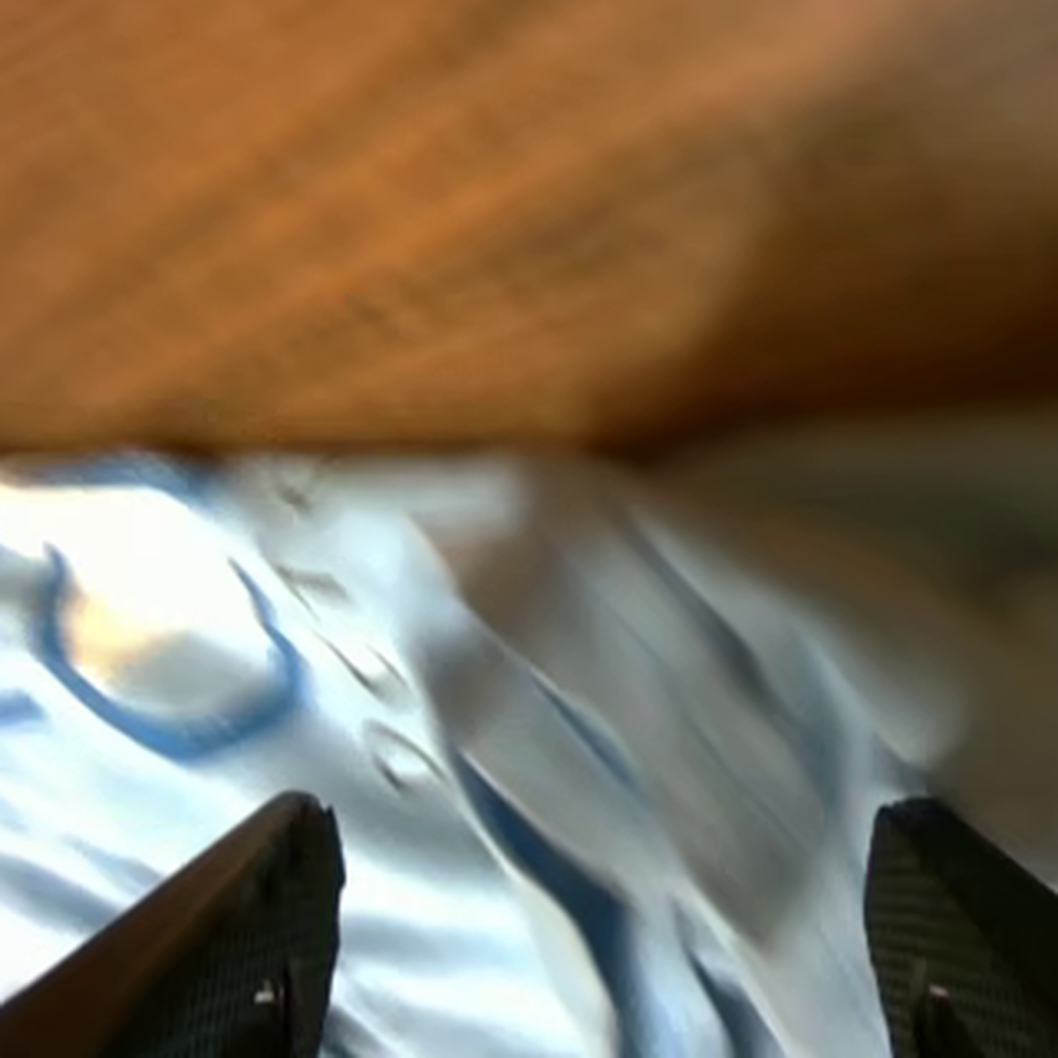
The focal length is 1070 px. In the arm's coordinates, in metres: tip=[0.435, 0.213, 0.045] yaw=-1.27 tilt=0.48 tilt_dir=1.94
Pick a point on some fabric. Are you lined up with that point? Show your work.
Fabric: at (604, 680)
Where the gripper would land: (754, 626)
Error right in the picture ≈ -0.019 m
Error up in the picture ≈ -0.014 m
Picture right, in the arm's axes = (cos(yaw), sin(yaw)) = (cos(-1.27), sin(-1.27)) = (0.296, -0.955)
Picture up, in the arm's axes = (-sin(yaw), cos(yaw)) = (0.955, 0.296)
Move = error right · picture right + error up · picture up = -0.019 · (0.296, -0.955) + (-0.014) · (0.955, 0.296) = (-0.019, 0.014) m
Goal = tip + move = (0.435, 0.213) + (-0.019, 0.014) = (0.416, 0.227) m
Distance to move = √((-0.019)² + 0.014²) = 0.024 m
Lined up (within 0.02 m)? 0.024 ≥ 0.02, so no
